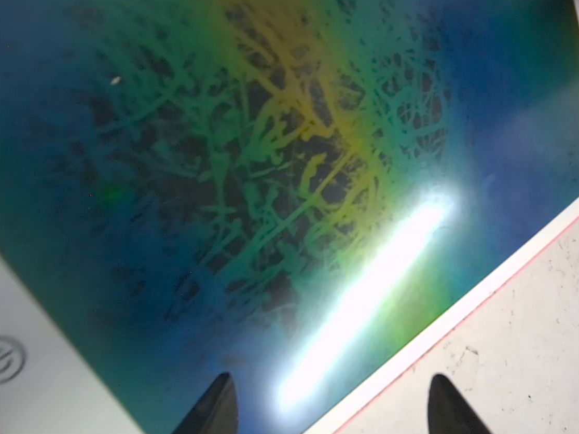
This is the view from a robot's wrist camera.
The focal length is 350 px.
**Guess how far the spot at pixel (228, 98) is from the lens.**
0.116 metres

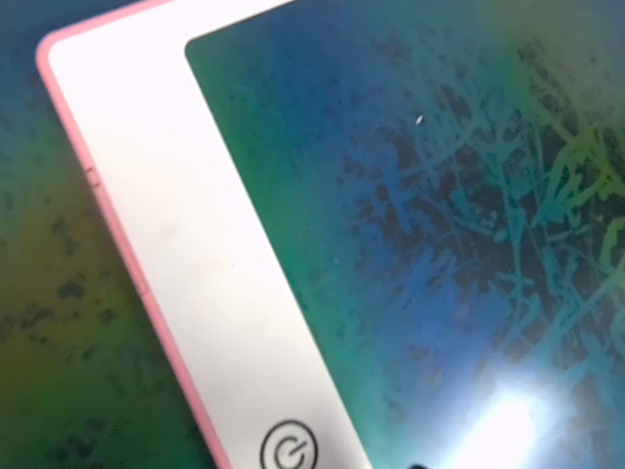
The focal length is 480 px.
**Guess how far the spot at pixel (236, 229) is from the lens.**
0.104 metres

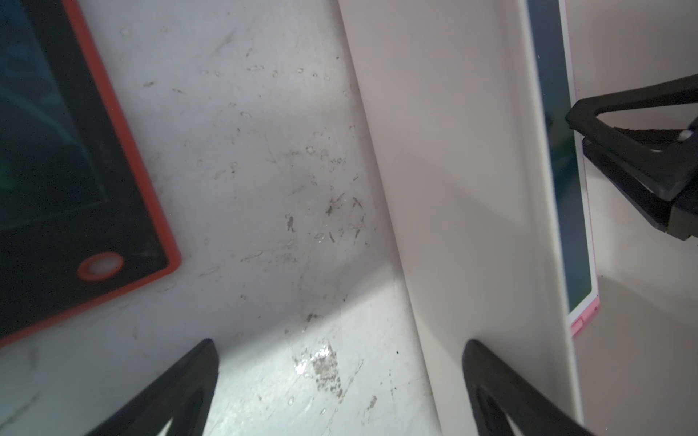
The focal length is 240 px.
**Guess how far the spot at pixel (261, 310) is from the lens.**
0.103 metres

